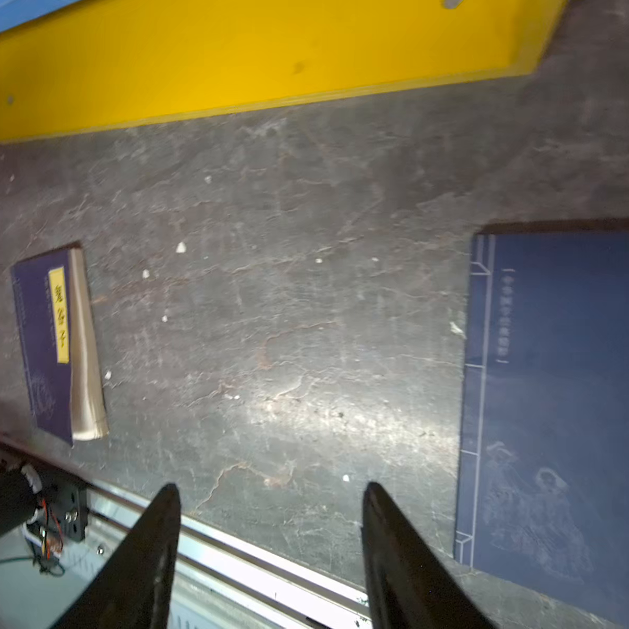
Which side of the book at <615, 505> needs a block so the yellow label at <56, 276> can't slide sideways into it, left or right, from the camera's view?
=> Left.
Picture a shutter sliding up over the image from the bottom. Which gets covered first: the book at <615, 505> or the yellow label at <56, 276>?
=> The book.
The arm must reach the book at <615, 505>, starting from the yellow label at <56, 276>; which direction across the image is that, right or left?
=> Right.
